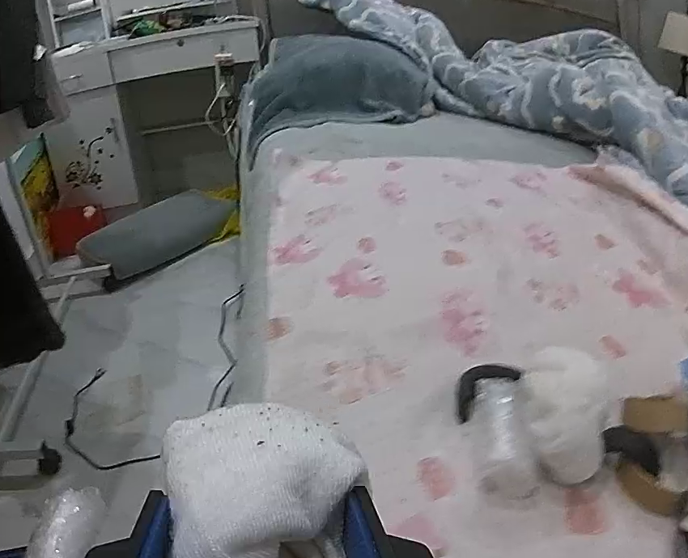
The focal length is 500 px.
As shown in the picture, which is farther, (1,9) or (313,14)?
(313,14)

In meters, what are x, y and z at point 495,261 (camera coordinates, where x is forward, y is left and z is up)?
(0.456, -0.143, 0.020)

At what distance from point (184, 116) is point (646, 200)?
1606 millimetres

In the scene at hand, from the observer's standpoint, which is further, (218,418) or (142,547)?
(218,418)

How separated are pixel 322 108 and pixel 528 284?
0.74 m

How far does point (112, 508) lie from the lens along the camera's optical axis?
2.239 feet

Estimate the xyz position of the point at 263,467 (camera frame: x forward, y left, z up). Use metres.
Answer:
(0.104, 0.017, -0.042)

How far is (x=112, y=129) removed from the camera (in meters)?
1.49

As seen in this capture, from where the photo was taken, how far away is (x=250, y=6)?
60.42 inches

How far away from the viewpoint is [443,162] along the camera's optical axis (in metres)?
0.71

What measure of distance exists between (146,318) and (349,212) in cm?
79.3

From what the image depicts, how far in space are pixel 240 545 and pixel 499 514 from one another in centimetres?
17.8

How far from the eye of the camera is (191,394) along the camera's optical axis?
3.034 feet

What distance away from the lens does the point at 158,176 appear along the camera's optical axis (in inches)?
71.64

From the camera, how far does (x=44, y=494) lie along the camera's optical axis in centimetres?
68.6

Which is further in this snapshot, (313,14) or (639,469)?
(313,14)

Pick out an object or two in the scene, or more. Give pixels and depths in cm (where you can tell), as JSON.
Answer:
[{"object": "clear plastic bottle", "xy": [498, 441]}, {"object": "rack", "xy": [2, 450], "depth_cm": 70.6}, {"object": "white dresser", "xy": [162, 93], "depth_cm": 164.3}, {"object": "pink patterned sheet", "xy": [502, 279], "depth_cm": 42.9}, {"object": "white sock", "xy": [259, 522], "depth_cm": 9.4}]

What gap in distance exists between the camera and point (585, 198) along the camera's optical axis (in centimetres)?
62.8
